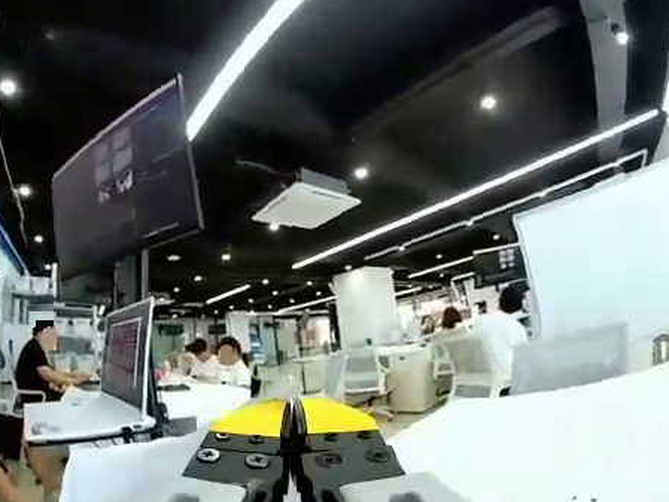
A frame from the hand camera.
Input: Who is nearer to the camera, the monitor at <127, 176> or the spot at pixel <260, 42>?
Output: The monitor at <127, 176>.
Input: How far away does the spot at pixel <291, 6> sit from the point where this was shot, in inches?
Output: 49.2 in.
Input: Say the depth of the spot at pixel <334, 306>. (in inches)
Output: 206.7 in.
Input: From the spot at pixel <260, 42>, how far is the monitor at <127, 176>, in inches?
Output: 52.0 in.
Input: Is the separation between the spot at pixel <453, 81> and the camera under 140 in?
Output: Yes.
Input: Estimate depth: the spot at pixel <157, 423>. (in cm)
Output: 51.4 cm.
